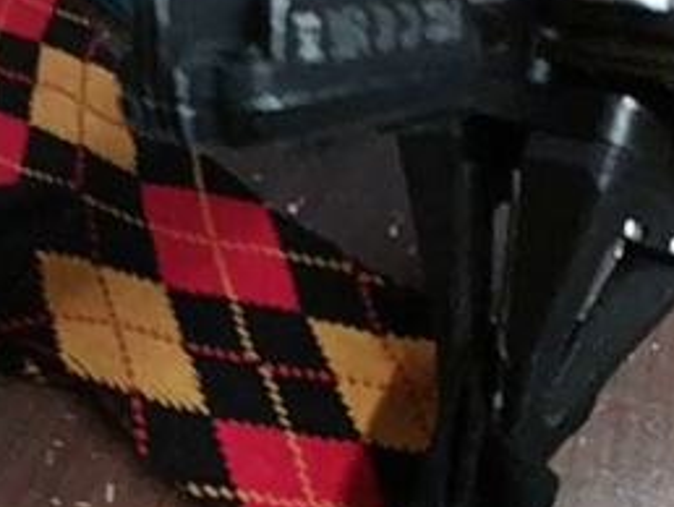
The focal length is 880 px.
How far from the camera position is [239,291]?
21.9 cm

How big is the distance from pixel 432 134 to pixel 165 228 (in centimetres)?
8.2

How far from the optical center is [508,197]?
184 millimetres

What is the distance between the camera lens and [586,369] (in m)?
0.186

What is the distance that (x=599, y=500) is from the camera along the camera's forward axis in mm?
205

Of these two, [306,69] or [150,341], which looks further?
[150,341]

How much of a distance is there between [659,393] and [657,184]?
0.287 ft

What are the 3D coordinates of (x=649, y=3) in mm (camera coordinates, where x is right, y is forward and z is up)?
(57, 150, 46)

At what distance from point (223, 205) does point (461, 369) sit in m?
0.086

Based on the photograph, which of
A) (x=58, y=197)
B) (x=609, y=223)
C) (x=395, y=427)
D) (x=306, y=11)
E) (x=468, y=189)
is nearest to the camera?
(x=306, y=11)

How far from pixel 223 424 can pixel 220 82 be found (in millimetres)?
103

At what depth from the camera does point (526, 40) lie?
6.61 inches

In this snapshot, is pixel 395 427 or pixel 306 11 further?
pixel 395 427

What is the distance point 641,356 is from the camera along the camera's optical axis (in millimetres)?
235

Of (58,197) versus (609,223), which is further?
(58,197)

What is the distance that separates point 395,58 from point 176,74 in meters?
0.032

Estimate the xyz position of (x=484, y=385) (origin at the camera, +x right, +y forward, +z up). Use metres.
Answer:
(0.031, 0.184, -0.028)

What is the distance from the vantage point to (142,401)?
0.641 feet

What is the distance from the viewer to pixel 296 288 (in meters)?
0.222

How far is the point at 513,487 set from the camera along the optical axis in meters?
0.175

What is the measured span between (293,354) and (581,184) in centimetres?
8.5

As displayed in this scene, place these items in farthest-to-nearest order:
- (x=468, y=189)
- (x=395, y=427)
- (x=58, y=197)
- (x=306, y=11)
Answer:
(x=58, y=197) > (x=395, y=427) > (x=468, y=189) > (x=306, y=11)

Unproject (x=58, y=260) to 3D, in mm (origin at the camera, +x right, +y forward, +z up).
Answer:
(-71, 215, -1)
